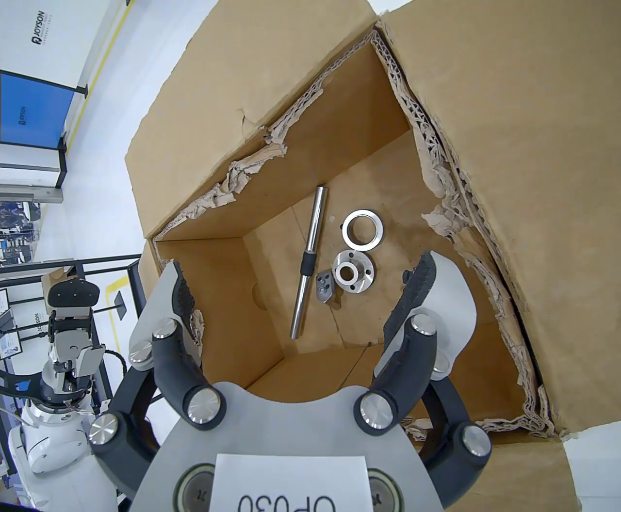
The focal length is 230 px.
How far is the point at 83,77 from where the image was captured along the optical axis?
8.256 ft

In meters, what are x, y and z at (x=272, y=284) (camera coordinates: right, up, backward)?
(-0.043, -0.062, -0.381)

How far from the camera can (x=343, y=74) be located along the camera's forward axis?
14.6 cm

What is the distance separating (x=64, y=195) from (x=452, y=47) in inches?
184.11

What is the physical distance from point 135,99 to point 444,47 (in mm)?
2658

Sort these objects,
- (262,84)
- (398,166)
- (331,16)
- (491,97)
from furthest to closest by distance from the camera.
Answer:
(398,166)
(262,84)
(331,16)
(491,97)

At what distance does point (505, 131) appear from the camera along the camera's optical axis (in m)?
0.095

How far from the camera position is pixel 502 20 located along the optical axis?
0.090 m

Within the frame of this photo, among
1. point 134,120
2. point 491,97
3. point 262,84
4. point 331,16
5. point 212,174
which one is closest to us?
point 491,97

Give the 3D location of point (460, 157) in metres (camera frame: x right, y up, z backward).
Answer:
(0.078, 0.043, -0.106)

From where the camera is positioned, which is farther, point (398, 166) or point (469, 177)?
point (398, 166)

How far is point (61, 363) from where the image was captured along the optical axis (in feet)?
0.846

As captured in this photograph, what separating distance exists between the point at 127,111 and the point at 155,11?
848 millimetres

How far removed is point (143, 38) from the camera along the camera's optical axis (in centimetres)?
179.0

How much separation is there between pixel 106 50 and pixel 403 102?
11.495 ft

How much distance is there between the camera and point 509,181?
0.096 metres

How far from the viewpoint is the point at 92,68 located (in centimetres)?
242.9

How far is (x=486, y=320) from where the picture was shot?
224 millimetres

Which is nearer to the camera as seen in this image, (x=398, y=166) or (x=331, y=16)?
(x=331, y=16)

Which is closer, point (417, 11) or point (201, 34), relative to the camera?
point (417, 11)

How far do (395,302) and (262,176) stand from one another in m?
0.211

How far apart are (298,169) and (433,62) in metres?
0.154

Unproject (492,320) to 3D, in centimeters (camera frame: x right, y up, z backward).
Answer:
(19.8, -7.5, -21.9)
